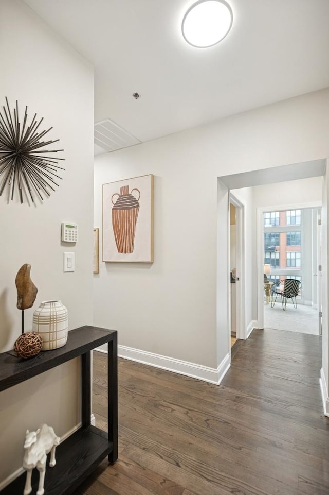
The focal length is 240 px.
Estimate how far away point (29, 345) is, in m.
1.104
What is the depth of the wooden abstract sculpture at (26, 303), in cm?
118.4
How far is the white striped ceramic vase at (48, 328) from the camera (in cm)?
122.7
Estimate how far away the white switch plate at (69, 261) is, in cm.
157.0
